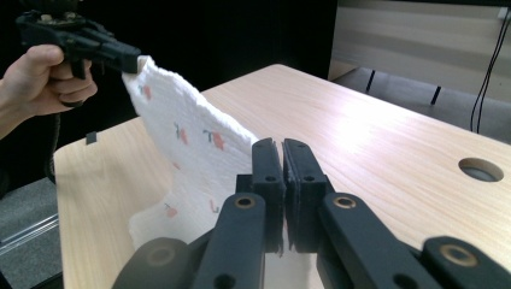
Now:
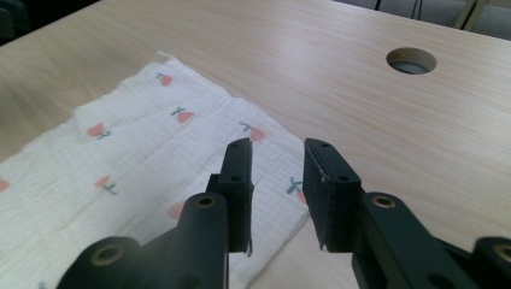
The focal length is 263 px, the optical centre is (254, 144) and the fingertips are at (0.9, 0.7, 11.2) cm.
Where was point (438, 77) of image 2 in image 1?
[506, 187]
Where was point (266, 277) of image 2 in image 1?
out of view
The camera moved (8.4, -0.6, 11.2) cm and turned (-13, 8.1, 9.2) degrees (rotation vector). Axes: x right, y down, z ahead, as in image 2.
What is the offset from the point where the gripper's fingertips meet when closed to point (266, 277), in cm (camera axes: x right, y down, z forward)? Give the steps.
Same point in image 1: out of view, so can't triangulate
Estimated depth ≈ 16.9 cm
Right of the camera ≈ 0.8 cm
Down from the camera ≈ 8.7 cm
From the fingertips = (right, down, depth) - fingertips = (0.8, 8.7, 16.9) - (0.9, 0.7, 11.2) = (-0.1, 8.0, 5.7) cm
Between the fingers? no
